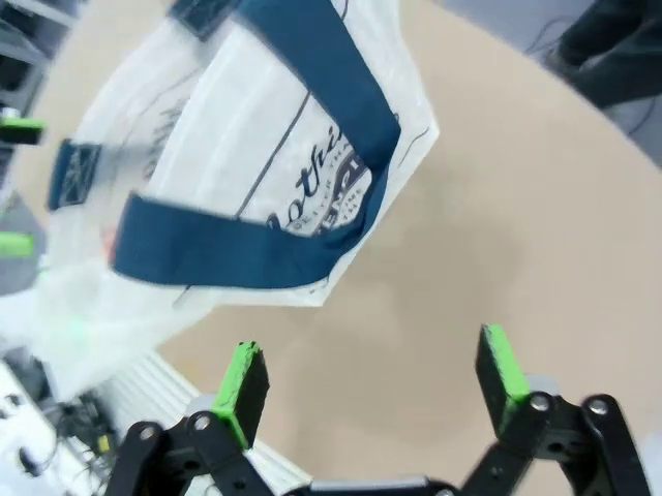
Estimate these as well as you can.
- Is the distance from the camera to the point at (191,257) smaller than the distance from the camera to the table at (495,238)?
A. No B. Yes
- B
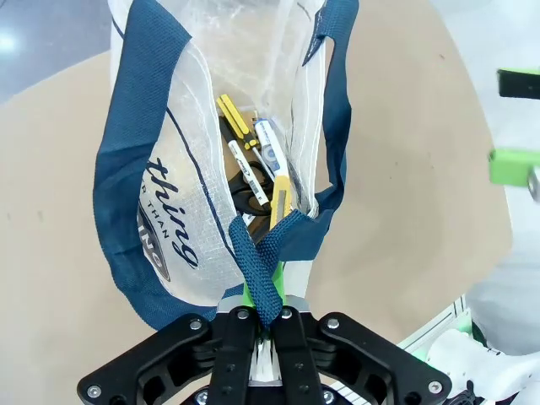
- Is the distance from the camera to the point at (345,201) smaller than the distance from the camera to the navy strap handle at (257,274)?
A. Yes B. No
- B
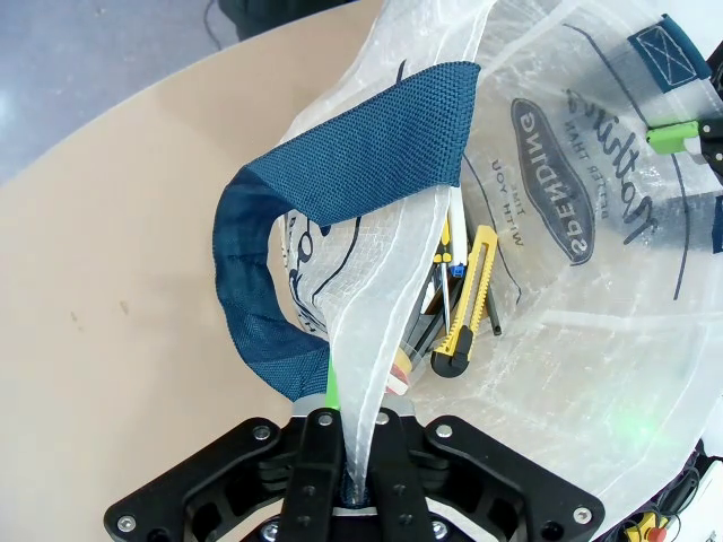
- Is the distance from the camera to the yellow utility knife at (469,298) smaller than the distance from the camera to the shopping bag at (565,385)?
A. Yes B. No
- B
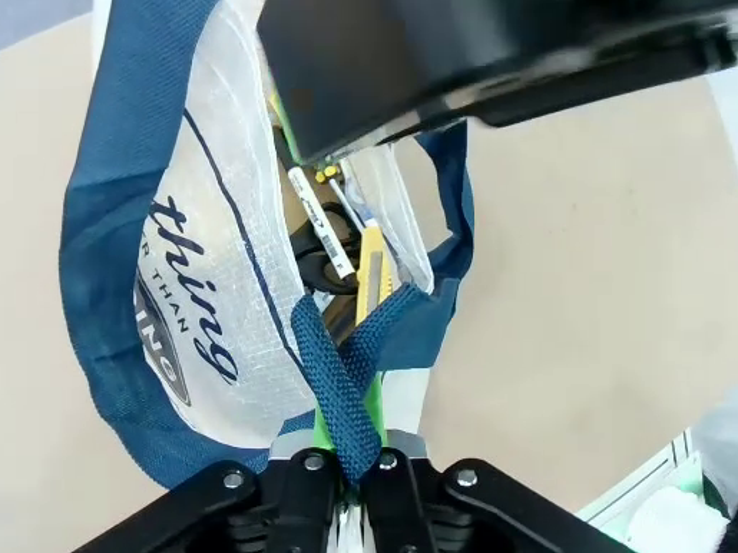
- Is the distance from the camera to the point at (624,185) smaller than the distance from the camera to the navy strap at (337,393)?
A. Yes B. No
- B
